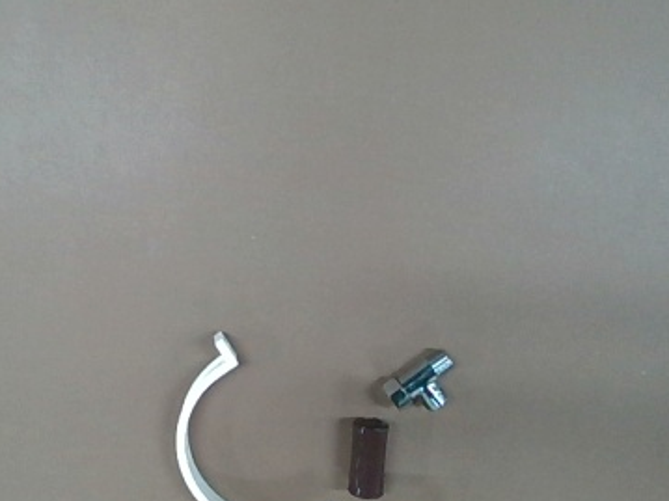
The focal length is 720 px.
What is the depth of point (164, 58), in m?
0.570
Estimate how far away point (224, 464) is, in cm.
61.3
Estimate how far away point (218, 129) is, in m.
0.577
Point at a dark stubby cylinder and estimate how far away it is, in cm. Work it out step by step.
Location: (368, 464)
Endpoints: (365, 498), (371, 418)
Span in pixels = sqrt((371 - 365)^2 + (498 - 418)^2) = 80 px
True span ≈ 6.6 cm
Distance = focal length * true span / span in pixels = 720 * 6.6 / 80 = 59.4 cm
